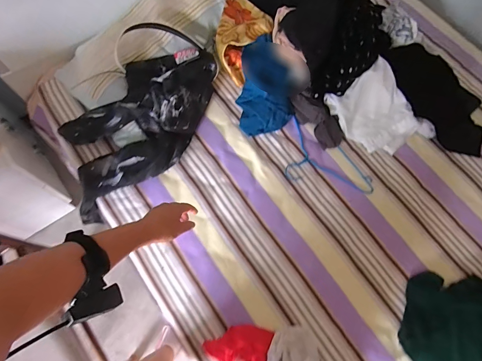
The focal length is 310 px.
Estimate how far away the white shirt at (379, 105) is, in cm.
102.5
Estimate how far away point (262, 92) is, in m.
1.01
